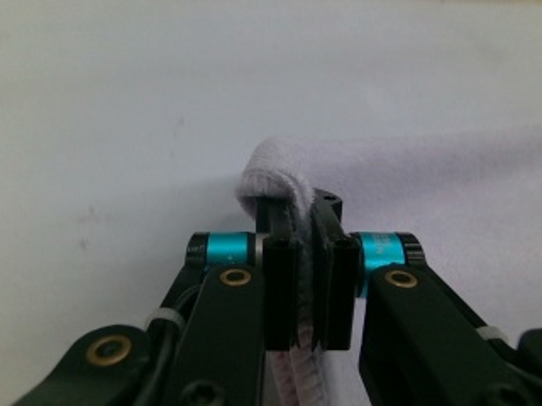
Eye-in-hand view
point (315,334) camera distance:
8.8 centimeters
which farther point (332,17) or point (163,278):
point (332,17)
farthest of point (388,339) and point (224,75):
point (224,75)
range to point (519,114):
22.4 centimeters
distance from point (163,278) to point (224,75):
10.2 centimeters
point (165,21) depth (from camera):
18.1 centimeters
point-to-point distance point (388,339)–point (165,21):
17.9 centimeters
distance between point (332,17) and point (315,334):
20.3 centimeters
